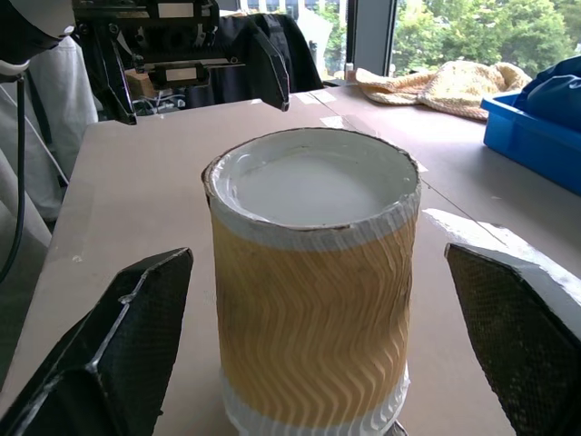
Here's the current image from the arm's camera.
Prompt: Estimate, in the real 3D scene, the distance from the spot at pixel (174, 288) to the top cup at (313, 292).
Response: approximately 1.3 in

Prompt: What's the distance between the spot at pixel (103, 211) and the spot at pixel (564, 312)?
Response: approximately 15.5 in

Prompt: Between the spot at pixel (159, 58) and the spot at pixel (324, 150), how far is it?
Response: approximately 6.0 in

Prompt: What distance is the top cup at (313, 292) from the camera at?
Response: approximately 3.4 in

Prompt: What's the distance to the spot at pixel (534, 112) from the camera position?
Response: approximately 15.9 in

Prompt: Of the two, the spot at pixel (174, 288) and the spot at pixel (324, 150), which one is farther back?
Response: the spot at pixel (324, 150)

